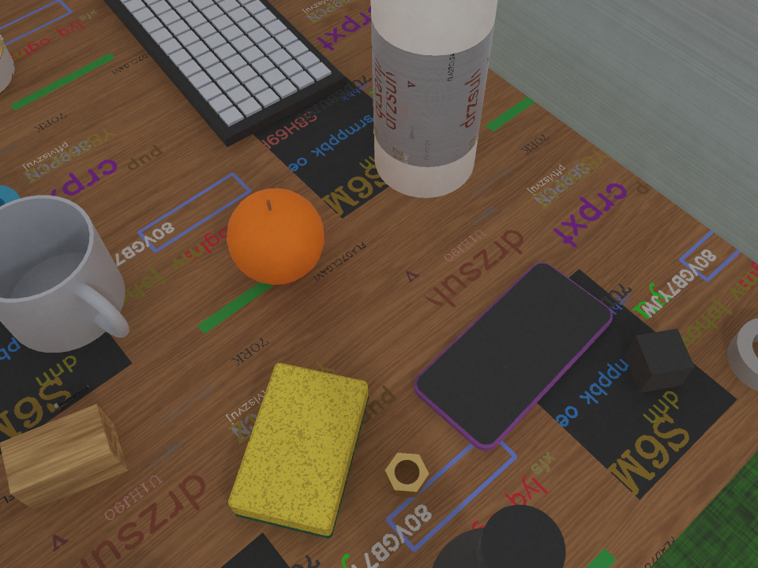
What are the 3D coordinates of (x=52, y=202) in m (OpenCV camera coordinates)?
(-0.241, -0.060, 0.558)

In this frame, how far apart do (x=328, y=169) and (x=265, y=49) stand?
0.150m

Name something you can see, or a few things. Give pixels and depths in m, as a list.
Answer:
- phone [512,355]: 0.557 m
- mug [44,261]: 0.611 m

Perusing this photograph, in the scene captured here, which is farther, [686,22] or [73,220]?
[686,22]

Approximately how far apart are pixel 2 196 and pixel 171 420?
25.1cm

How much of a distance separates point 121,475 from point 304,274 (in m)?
0.193

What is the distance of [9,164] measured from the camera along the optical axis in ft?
2.202

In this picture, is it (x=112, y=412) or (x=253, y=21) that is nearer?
(x=112, y=412)

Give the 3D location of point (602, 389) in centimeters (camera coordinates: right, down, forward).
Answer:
(16.3, 7.7, 55.1)

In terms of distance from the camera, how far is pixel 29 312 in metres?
0.520

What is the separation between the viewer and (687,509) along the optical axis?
0.504 m

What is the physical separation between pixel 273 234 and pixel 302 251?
0.025 meters

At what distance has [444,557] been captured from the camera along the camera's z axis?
347 millimetres

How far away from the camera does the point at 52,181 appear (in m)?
0.660

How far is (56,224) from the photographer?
0.582 m

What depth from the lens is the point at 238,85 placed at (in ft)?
2.290

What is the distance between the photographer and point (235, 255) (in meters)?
0.564

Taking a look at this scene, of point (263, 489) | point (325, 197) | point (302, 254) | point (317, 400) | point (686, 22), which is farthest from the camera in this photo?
point (686, 22)
